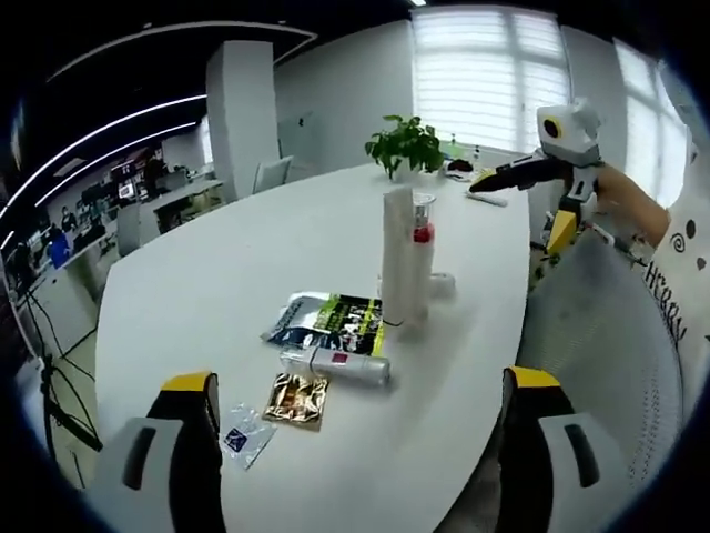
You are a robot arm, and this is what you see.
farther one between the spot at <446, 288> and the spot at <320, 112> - The spot at <320, 112>
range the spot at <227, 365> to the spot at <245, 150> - 112.1 inches
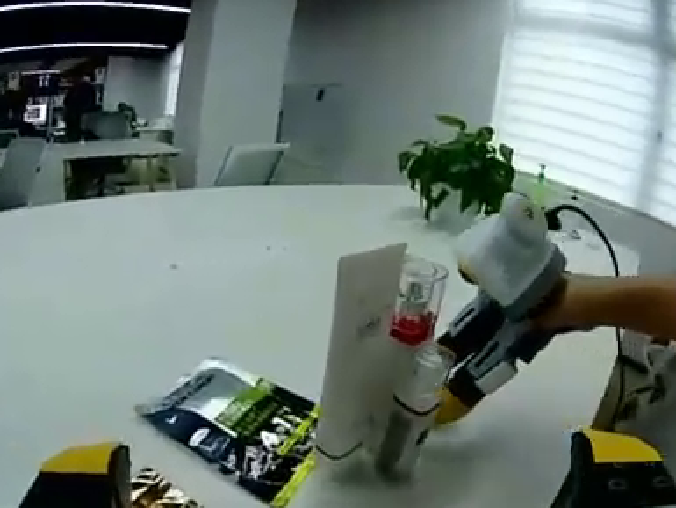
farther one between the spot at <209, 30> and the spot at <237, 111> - The spot at <237, 111>
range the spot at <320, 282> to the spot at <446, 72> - 102.3 inches
